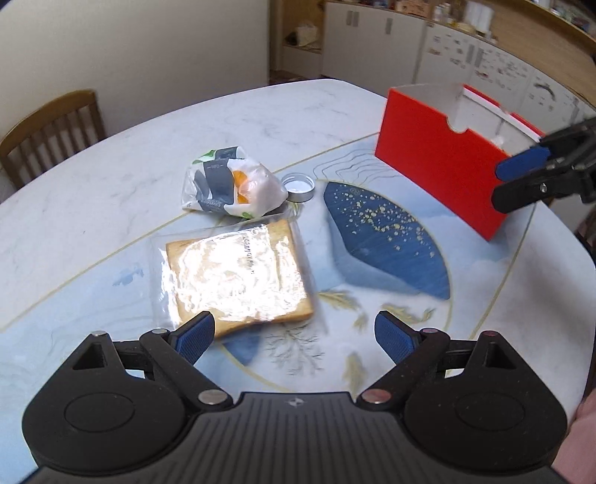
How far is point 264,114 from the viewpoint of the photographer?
1.476ft

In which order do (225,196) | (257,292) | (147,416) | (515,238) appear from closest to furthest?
(147,416) → (257,292) → (225,196) → (515,238)

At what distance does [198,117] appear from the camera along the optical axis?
441 millimetres

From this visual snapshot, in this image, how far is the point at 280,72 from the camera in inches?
105.47

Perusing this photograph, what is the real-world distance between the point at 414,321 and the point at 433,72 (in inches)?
81.26

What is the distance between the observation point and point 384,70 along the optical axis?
1829 mm

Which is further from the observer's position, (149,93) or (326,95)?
(149,93)

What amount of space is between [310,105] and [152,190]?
33.6cm

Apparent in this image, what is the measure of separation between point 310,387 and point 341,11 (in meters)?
2.655

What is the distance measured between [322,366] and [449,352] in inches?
5.00

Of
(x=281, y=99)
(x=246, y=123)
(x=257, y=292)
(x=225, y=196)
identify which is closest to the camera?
(x=257, y=292)

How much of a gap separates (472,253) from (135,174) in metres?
0.444

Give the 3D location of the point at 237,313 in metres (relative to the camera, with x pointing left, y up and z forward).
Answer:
(0.041, -0.046, 0.190)

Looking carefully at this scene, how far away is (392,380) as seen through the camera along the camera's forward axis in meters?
0.066

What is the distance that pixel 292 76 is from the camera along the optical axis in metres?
2.568

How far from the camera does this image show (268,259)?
204 mm

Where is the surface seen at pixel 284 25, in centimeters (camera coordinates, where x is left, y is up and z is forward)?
(11.4, 240.3, 230.2)

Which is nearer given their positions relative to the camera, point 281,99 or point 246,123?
point 246,123

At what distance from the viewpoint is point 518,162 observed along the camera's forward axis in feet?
0.542

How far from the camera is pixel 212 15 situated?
2.696 ft

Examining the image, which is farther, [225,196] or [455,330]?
[225,196]

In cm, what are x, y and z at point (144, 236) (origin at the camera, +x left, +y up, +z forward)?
(16.0, 1.3, 26.6)

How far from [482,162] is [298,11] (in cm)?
299.8
